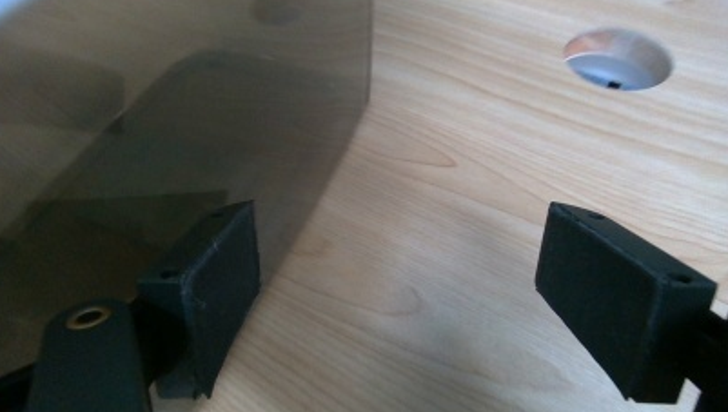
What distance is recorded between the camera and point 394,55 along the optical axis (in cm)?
21.7

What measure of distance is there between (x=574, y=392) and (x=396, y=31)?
19.7 centimetres

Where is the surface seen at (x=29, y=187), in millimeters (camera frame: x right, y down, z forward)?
(-160, -9, 185)

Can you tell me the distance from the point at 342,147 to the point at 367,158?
0.046 feet

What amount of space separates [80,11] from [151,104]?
5.11 inches

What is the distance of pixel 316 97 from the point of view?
204mm

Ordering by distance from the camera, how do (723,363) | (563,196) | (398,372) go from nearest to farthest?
(723,363), (398,372), (563,196)

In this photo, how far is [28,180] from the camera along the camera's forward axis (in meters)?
0.188

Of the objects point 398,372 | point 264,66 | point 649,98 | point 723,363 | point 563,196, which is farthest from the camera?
point 264,66

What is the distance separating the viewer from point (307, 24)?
24.0cm

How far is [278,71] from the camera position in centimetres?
21.8

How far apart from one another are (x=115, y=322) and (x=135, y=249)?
0.380ft

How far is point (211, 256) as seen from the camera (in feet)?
0.243

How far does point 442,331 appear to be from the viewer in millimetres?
135

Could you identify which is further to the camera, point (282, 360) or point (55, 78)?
point (55, 78)

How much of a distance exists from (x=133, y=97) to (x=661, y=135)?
0.865 feet

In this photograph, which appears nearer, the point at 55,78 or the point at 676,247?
the point at 676,247

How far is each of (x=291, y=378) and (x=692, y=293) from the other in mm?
111

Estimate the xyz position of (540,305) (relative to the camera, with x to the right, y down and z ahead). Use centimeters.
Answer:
(6.1, 3.5, 13.7)

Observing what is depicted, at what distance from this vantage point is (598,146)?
0.566 feet

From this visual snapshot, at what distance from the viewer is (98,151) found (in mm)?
195

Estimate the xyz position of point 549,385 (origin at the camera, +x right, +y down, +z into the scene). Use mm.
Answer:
(58, 56, 123)

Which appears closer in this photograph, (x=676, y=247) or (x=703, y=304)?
(x=703, y=304)
